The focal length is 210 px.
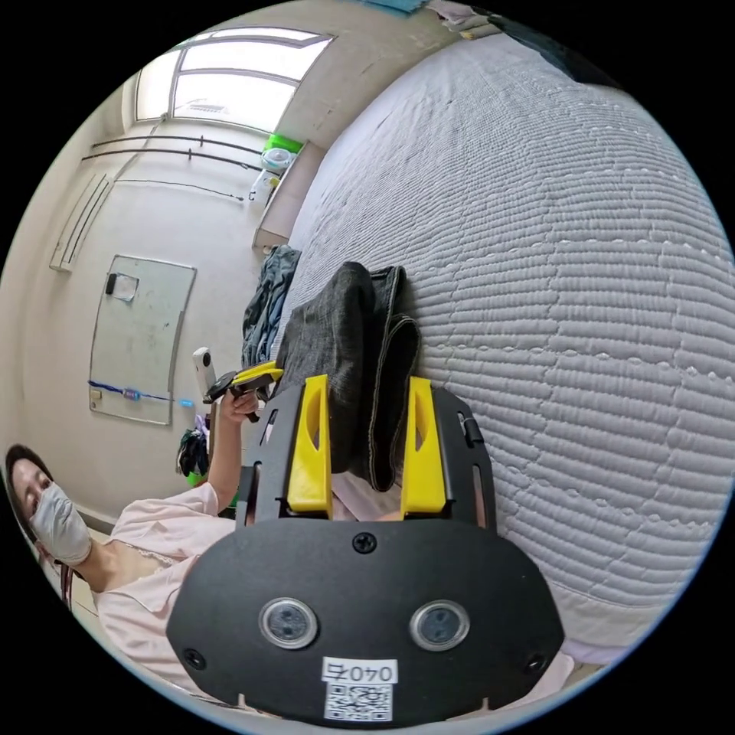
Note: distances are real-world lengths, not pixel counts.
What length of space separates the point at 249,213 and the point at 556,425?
2.398 meters

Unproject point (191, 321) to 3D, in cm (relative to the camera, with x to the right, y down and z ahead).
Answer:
(-148.5, -44.6, 141.0)

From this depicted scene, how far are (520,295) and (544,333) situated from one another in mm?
31

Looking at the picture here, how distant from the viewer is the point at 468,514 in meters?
0.054

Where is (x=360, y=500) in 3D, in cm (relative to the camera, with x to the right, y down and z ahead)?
(-0.9, 15.0, 23.2)

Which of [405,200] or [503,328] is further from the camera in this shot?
[405,200]

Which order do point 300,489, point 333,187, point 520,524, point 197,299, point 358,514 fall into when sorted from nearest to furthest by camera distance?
point 300,489 → point 520,524 → point 358,514 → point 333,187 → point 197,299

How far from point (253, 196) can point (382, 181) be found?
1966 mm

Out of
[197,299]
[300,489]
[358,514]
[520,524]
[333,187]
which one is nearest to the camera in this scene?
[300,489]

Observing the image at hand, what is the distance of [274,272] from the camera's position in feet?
2.907

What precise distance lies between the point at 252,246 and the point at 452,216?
2.037m

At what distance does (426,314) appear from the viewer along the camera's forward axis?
7.10 inches

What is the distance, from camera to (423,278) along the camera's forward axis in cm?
19.0

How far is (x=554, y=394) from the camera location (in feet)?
0.293

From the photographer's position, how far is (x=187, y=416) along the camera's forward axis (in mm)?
1457

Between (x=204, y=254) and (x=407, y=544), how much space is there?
2.241 metres

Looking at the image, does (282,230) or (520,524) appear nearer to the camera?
(520,524)

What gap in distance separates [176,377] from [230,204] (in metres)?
1.650

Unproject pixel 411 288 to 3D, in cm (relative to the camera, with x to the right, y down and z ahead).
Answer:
(4.4, -8.6, 20.2)

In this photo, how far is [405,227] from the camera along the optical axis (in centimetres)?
23.4

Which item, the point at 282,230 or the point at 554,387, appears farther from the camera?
the point at 282,230

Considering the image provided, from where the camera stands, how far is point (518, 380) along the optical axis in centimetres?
10.8

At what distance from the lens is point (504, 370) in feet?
0.385
